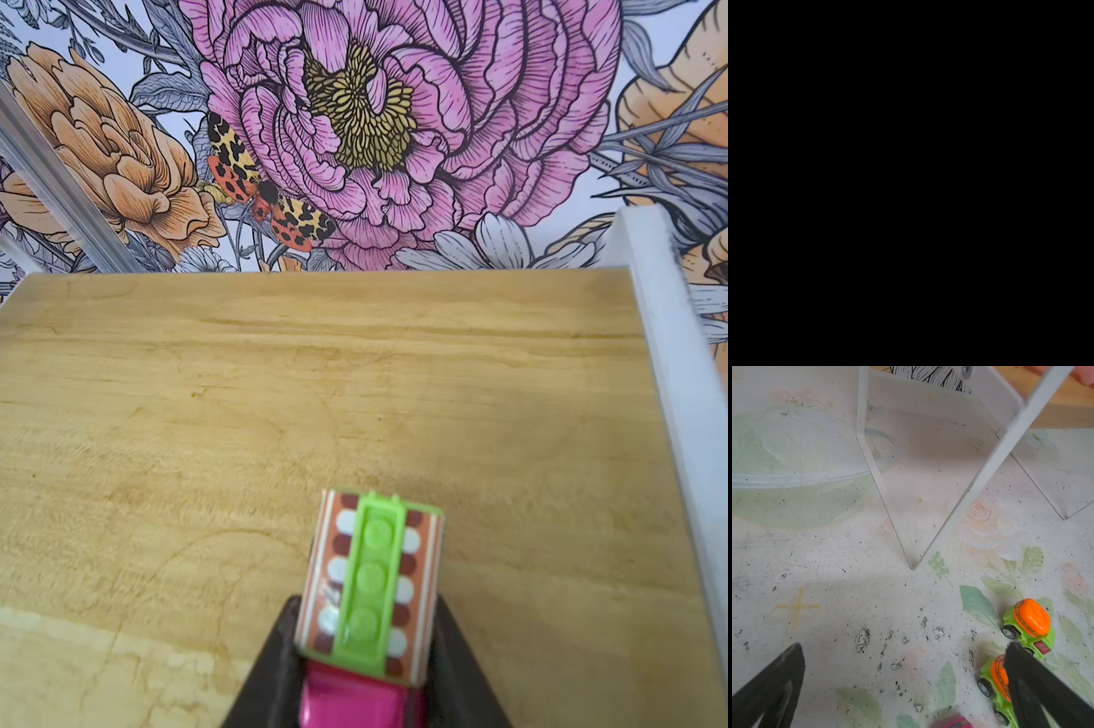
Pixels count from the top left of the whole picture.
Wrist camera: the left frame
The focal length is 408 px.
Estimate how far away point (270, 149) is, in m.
0.398
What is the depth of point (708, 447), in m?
0.091
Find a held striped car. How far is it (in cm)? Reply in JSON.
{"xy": [370, 554], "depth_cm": 8.4}
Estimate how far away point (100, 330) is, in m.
0.187
